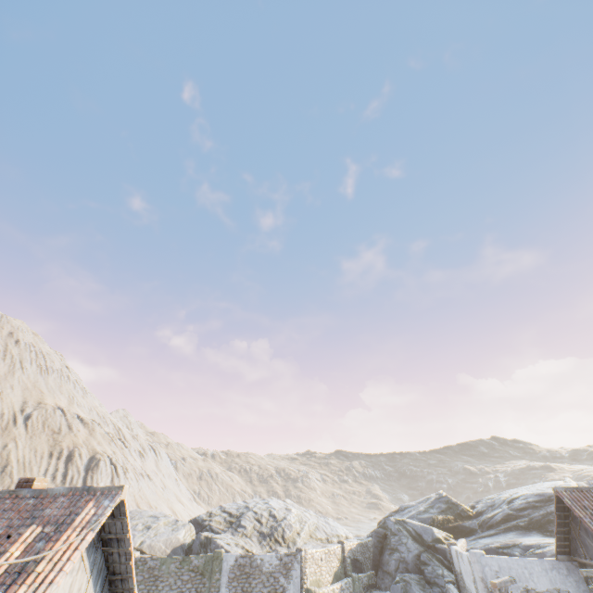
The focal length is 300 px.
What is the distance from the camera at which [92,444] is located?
52844mm

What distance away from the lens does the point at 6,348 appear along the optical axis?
64.4 m

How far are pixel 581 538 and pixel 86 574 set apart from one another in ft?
69.7

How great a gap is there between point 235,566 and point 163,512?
466 inches

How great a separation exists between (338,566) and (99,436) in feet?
174

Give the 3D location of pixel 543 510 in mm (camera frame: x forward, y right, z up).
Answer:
(26859, 22369, -19347)

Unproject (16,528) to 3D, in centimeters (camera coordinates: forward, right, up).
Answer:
(690, -652, -540)

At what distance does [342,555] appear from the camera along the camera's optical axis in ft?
81.6

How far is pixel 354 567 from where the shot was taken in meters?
25.5

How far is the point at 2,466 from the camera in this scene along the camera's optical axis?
131ft

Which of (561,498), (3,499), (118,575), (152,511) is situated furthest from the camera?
(152,511)

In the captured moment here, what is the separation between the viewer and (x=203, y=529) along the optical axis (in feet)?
92.7

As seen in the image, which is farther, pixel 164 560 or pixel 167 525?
pixel 167 525

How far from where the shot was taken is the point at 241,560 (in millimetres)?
21172

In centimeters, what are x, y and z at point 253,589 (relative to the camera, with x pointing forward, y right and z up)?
(2027, -294, -2004)

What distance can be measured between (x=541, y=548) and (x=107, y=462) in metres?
56.6

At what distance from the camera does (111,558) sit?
8281mm

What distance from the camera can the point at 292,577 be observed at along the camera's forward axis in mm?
20578

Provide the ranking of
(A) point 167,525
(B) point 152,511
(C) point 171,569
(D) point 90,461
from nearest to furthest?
(C) point 171,569 → (A) point 167,525 → (B) point 152,511 → (D) point 90,461

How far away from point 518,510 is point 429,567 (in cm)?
1147

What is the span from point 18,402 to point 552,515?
257 ft

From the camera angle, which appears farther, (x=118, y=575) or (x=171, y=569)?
(x=171, y=569)

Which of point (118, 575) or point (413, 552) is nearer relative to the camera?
point (118, 575)
